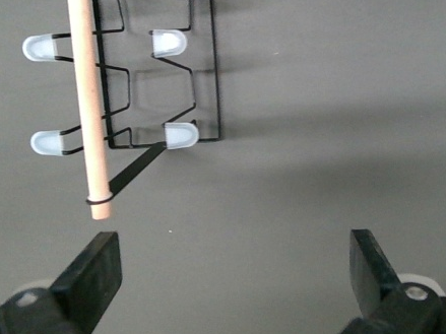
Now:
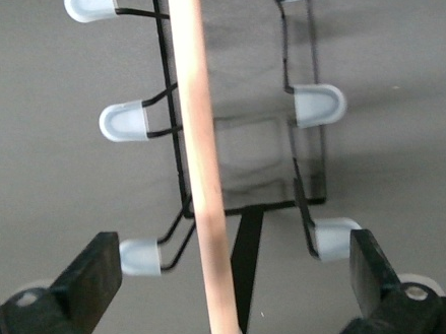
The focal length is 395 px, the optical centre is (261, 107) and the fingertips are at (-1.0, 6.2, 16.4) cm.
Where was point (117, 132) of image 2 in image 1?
[35, 55]
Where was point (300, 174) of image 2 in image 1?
[199, 118]
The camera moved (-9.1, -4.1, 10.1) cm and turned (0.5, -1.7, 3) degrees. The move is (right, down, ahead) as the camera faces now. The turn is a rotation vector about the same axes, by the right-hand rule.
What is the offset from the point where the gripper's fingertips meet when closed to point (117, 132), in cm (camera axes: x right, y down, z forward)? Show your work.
Same point in image 1: (35, 55)
Lens distortion: small
Without the rotation = (35, 55) rotated by (-0.5, 1.7, -3) degrees = (48, 71)
Shift in x = 48 - 117 = -69 px
Pixels from centre = 48 - 261 = -213 px
Depth = (focal length · move right - pixels from centre · move ahead) / shift = (395 · (-9.1) - (-213) · 10.1) / (-69) = (-3594.5 - (-2151.3)) / (-69) = -1443.2 / (-69) = 20.9 cm
Right of the camera = (x - centre x) · depth / focal length = (117 - 261) · 20.9 / 395 = -7.6 cm
Down from the camera = (y - centre y) · depth / focal length = (132 - 107) · 20.9 / 395 = 1.3 cm
Offset = (right, down, depth) - fingertips = (-7.6, 1.3, 20.9) - (-1.0, 6.2, 16.4) = (-6.6, -4.9, 4.5) cm
Between the fingers? no
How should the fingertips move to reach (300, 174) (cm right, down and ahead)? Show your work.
Same point in image 1: (199, 118)
Lens distortion: small
Without the rotation = (199, 118) rotated by (-0.5, 1.7, -3) degrees = (212, 124)
Shift in x = 212 - 300 = -88 px
Pixels from centre = 212 - 261 = -49 px
Depth = (focal length · move right - pixels from centre · move ahead) / shift = (395 · (-9.1) - (-49) · 10.1) / (-88) = (-3594.5 - (-494.9)) / (-88) = -3099.6 / (-88) = 35.2 cm
Right of the camera = (x - centre x) · depth / focal length = (300 - 261) · 35.2 / 395 = 3.5 cm
Down from the camera = (y - centre y) · depth / focal length = (174 - 107) · 35.2 / 395 = 6.0 cm
Offset = (right, down, depth) - fingertips = (3.5, 6.0, 35.2) - (-1.0, 6.2, 16.4) = (4.5, -0.2, 18.8) cm
Between the fingers? no
